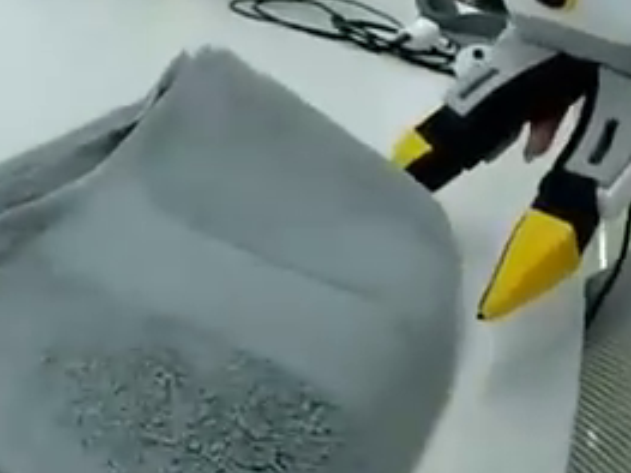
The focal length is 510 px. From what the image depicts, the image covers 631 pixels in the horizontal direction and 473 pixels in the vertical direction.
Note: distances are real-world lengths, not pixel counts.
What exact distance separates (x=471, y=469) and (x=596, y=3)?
0.19 m

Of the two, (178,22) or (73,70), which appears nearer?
(73,70)

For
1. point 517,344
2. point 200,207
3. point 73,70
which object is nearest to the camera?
point 200,207

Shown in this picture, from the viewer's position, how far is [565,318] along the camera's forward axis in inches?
10.48

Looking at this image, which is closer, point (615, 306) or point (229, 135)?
point (229, 135)

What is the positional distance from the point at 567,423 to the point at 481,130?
14.4 centimetres

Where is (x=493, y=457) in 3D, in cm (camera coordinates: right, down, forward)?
(7.2, 8.3, 17.7)

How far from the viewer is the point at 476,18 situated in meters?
0.69

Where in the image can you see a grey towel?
[176,332]

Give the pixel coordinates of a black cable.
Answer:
(332, 22)

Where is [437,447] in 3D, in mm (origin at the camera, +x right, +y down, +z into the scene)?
(48, 76, 174)

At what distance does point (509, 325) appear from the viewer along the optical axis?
9.66 inches

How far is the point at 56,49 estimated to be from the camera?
383mm

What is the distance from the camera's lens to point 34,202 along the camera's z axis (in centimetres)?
15.1

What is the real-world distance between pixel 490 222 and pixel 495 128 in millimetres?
98

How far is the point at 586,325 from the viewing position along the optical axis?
0.27m

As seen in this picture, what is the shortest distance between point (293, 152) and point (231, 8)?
49.6 cm

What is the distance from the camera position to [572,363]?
9.30 inches

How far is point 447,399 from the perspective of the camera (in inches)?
7.63
